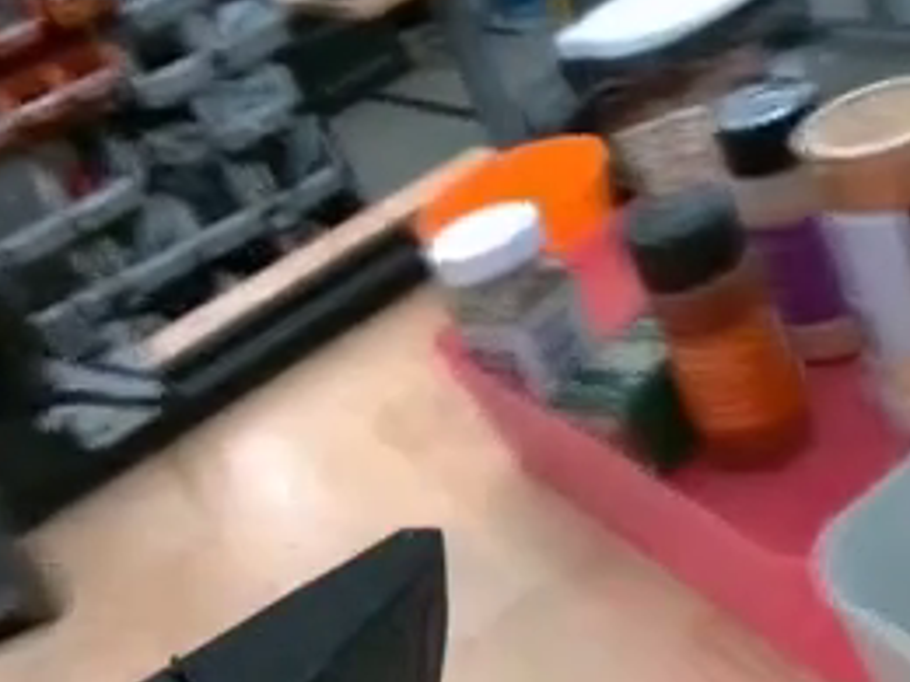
Operator: Suppose a half-photo thumbnail must exclude the dark-lidded orange jar. Which half, left or right, should it show?
Robot: left
Operator: I want a half-size crop that excludes the dark-lidded orange jar. Which half do I discard, right or left?
Robot: right
